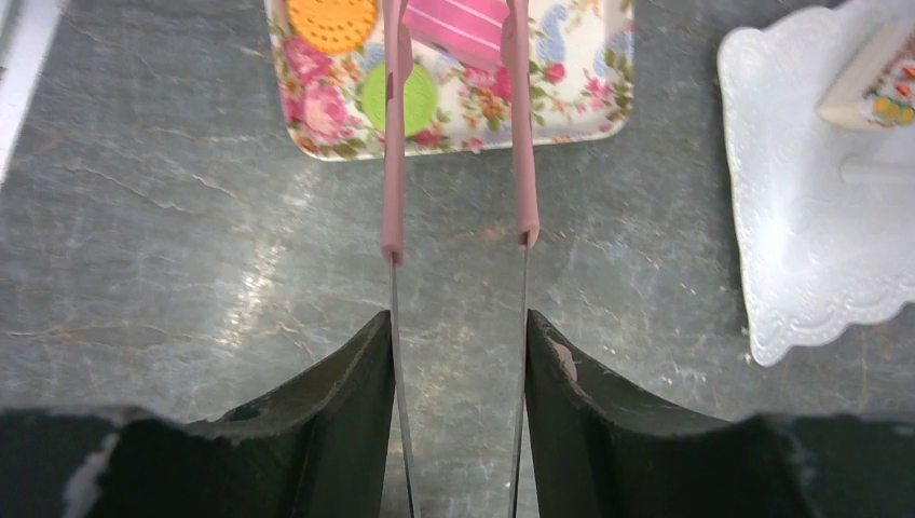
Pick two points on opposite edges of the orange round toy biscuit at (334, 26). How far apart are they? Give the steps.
Actual span ≈ 4.3 cm
Opposite edges: (292, 26), (372, 26)
Span in the image = 372 - 292 = 80 px
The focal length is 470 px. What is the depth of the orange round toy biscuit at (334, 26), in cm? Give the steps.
Depth = focal length × actual span / span in the image = 470 × 4.3 / 80 = 25.3 cm
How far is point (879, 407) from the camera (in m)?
0.426
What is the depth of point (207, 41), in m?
0.258
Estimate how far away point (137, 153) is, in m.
0.264
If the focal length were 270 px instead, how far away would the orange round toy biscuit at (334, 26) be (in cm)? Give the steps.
Depth = focal length × actual span / span in the image = 270 × 4.3 / 80 = 14.5 cm
